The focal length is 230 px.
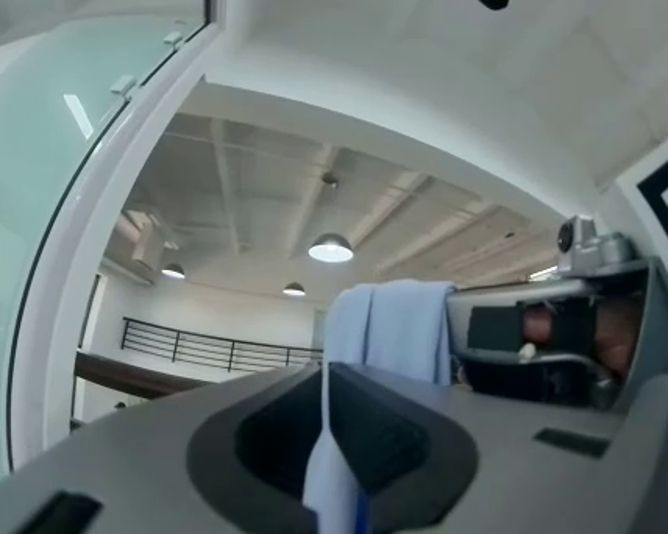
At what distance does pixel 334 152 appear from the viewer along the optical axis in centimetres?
288.8

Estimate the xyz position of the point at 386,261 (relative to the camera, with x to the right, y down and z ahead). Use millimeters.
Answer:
(1536, -151, 6832)

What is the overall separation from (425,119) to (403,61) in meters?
0.787

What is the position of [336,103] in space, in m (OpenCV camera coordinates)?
(0.015, -0.793, 0.994)

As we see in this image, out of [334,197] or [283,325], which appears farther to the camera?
[283,325]

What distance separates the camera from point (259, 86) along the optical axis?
88.4 cm

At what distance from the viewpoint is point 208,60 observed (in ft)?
2.394

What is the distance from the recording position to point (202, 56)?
2.191 ft

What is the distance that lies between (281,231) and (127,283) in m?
4.474

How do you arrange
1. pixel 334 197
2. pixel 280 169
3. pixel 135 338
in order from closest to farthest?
pixel 280 169
pixel 334 197
pixel 135 338

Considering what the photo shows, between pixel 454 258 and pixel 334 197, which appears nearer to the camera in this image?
pixel 334 197

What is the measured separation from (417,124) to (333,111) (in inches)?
20.42

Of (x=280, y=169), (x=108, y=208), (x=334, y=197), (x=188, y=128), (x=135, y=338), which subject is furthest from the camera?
(x=135, y=338)

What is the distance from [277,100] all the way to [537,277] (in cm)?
713.8

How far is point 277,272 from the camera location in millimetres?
6548

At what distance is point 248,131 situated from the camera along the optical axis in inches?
106.69

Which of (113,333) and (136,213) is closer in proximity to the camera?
(136,213)

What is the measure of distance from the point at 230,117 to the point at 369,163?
2.780 meters

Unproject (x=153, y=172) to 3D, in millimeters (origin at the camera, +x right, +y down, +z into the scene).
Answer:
(-3123, -1599, 3263)

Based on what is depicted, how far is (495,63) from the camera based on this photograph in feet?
5.417

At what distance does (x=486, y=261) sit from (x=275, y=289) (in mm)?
5907

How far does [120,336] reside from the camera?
4.758 metres

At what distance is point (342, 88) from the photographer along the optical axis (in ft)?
3.515
